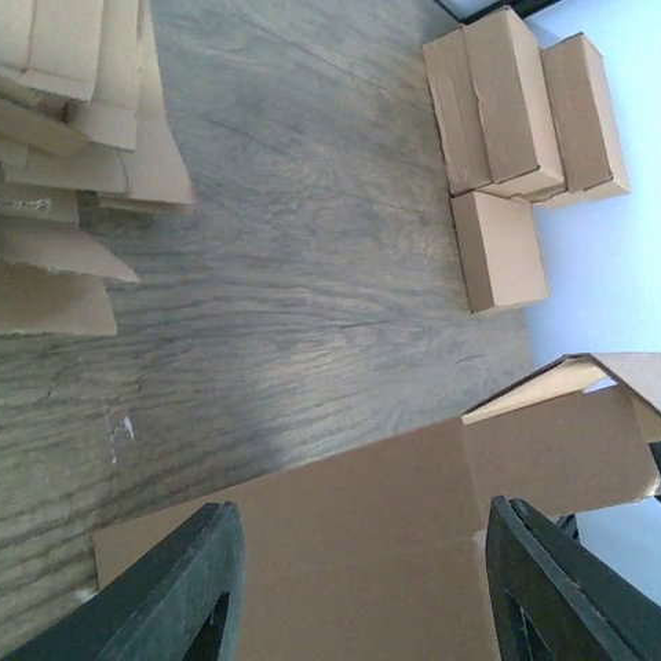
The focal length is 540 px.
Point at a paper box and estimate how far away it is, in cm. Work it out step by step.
Location: (581, 102)
Edges: (553, 47), (580, 200)
Span in the image = sqrt((580 - 553)^2 + (200 - 47)^2) = 155 px
Real span ≈ 18.6 cm
Distance = focal length * real span / span in the image = 540 * 18.6 / 155 = 64.8 cm
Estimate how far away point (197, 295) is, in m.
0.32
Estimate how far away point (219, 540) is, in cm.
8.0
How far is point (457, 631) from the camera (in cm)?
12.7
